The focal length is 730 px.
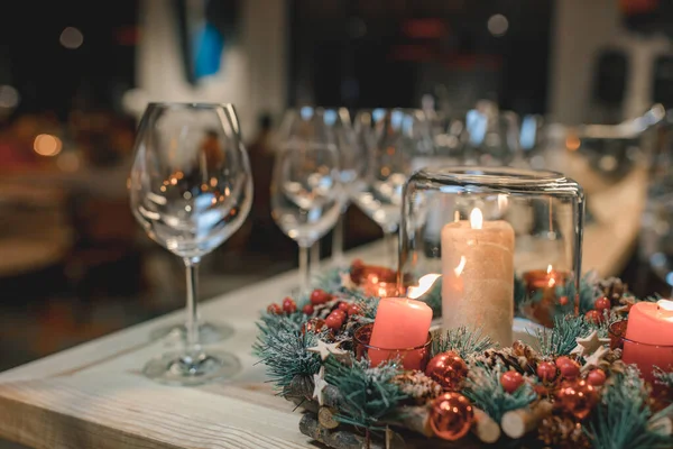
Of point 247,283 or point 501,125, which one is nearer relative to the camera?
point 501,125

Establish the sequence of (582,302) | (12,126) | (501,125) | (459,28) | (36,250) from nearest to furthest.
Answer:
(582,302) → (501,125) → (36,250) → (12,126) → (459,28)

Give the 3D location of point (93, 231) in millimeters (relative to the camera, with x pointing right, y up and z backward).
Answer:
(-1164, -35, -3482)

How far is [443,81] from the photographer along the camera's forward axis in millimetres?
6012

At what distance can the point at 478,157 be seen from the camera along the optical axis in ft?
4.16

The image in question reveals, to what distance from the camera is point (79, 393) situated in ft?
2.05

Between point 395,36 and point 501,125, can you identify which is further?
point 395,36

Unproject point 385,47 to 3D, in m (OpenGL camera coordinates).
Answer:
(0.41, 1.49, -6.14)

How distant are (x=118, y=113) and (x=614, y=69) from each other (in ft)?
13.1

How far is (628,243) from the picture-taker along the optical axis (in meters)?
1.52

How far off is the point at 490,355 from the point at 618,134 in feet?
5.64

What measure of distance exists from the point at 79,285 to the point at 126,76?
342cm

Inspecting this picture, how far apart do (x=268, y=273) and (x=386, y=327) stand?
300 cm

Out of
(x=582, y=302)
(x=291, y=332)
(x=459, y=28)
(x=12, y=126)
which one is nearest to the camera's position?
(x=291, y=332)

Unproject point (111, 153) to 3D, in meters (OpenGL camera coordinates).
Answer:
(-1.14, 0.36, -3.69)

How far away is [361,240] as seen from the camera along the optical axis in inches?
172

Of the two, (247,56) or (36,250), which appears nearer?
(36,250)

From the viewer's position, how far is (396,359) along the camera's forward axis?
490 millimetres

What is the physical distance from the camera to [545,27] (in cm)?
533

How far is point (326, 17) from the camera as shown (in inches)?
242

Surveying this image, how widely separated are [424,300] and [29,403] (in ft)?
1.18

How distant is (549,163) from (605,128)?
1.48 feet

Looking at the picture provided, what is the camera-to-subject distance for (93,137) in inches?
153
